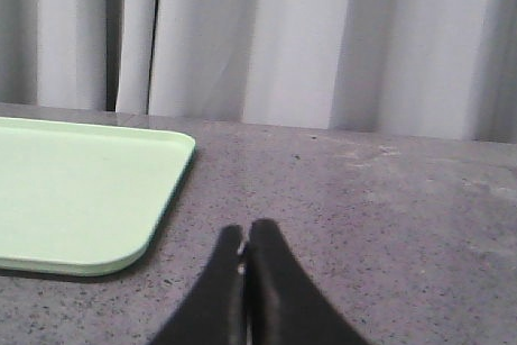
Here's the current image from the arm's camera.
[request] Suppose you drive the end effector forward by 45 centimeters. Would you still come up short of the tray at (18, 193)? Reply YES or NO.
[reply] NO
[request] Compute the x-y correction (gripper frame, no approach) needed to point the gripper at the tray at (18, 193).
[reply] left: 185 millimeters; down: 145 millimeters
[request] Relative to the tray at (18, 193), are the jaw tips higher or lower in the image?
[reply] lower
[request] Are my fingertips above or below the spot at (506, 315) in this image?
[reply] above
